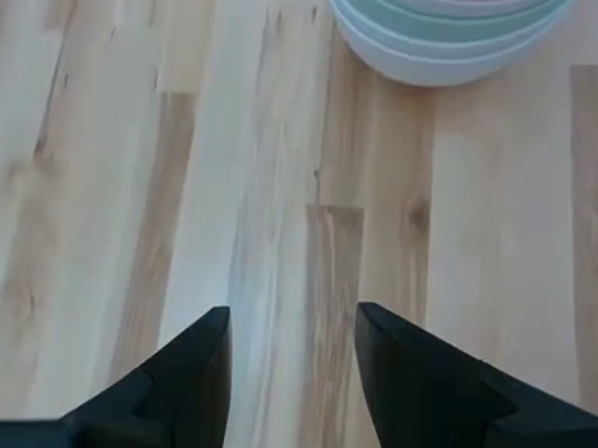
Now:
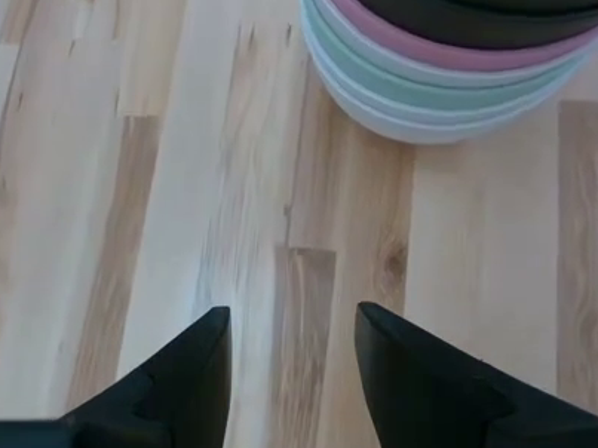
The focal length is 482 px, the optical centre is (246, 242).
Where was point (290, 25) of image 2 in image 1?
[315, 6]
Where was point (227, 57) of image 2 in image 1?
[257, 37]
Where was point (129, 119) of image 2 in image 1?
[167, 96]
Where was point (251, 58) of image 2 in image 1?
[279, 37]
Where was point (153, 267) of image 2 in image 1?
[193, 229]
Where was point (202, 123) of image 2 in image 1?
[235, 98]
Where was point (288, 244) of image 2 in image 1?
[319, 203]
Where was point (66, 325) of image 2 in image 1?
[112, 284]
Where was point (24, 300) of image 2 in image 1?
[73, 262]
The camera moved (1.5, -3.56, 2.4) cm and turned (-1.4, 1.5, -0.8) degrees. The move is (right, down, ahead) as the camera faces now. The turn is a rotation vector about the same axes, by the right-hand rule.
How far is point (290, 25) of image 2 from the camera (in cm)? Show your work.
Same point in image 1: (315, 6)
Lens distortion: small
With the camera's turn undone = (315, 6) rotated by (1.4, -1.5, 0.8) degrees = (306, -7)
Shift in y = -7 − 25 = -32 px
Pixels from centre = -7 − 242 = -249 px
Depth = (focal length × move down − pixels from centre × move ahead) ÷ shift = (482 × (-3.56) − (-249) × 2.4) ÷ (-32) = (-1715.92 − (-597.6)) ÷ (-32) = -1118.32 ÷ (-32) = 34.9 cm
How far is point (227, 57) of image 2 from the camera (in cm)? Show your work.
Same point in image 1: (257, 37)
Lens distortion: small
With the camera's turn undone = (257, 37) rotated by (1.4, -1.5, 0.8) degrees = (247, 23)
Shift in y = 23 − 57 = -34 px
Pixels from centre = 23 − 242 = -219 px
Depth = (focal length × move down − pixels from centre × move ahead) ÷ shift = (482 × (-3.56) − (-219) × 2.4) ÷ (-34) = (-1715.92 − (-525.6)) ÷ (-34) = -1190.32 ÷ (-34) = 35.0 cm
